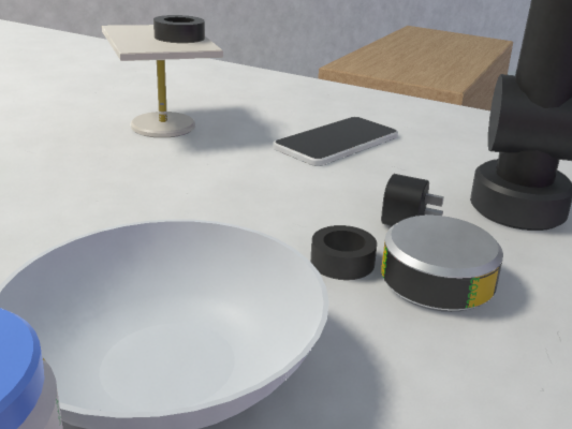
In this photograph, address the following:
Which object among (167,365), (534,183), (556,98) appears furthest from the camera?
(534,183)

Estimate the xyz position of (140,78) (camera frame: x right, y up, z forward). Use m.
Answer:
(-0.202, 0.189, 0.907)

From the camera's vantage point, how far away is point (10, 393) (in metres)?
0.210

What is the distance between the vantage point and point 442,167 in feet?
2.184

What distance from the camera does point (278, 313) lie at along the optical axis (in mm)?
396

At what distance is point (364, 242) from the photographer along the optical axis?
1.594 ft

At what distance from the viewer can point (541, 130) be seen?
51.2cm

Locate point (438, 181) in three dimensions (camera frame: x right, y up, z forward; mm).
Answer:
(153, 33, 633)

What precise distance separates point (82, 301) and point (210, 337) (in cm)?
8.0

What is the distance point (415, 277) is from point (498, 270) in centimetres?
6.0

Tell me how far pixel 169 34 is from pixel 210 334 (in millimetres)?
377

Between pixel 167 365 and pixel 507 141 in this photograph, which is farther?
pixel 507 141

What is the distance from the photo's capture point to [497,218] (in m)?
0.550

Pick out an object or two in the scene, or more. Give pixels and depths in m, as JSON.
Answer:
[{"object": "can", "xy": [441, 263], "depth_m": 0.426}, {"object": "phone", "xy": [335, 141], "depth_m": 0.700}, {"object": "plug", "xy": [408, 200], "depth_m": 0.518}]

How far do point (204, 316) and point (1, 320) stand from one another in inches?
7.21

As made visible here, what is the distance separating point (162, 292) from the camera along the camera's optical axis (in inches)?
16.75

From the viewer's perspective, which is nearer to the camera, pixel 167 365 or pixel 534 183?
pixel 167 365

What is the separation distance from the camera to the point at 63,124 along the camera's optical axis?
2.395 feet
